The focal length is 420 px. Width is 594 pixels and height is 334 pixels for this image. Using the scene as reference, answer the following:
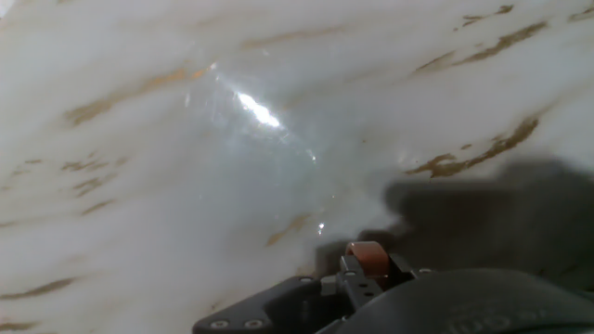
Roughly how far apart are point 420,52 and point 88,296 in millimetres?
333

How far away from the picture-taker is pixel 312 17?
0.331 meters

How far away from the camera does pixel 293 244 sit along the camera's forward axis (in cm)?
34.1

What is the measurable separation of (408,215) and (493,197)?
6.8cm

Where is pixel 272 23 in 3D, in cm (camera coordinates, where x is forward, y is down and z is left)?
(33.2, -11.5, 2.4)

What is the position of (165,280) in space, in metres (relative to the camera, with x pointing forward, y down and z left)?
(0.344, 0.091, 0.112)

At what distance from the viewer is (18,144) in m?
0.342

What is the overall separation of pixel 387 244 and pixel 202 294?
0.156 m

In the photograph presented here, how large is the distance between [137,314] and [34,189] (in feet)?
0.432

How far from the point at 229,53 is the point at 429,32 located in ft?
0.518

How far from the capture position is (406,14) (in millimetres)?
329

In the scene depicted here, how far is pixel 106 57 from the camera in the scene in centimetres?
33.7

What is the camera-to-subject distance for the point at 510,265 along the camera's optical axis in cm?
34.0

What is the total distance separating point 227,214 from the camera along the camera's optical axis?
1.118 feet

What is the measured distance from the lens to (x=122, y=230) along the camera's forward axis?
13.51 inches

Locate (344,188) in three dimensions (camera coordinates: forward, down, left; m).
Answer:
(0.338, 0.016, -0.034)

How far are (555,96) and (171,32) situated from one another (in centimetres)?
30.7

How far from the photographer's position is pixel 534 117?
33.2 centimetres
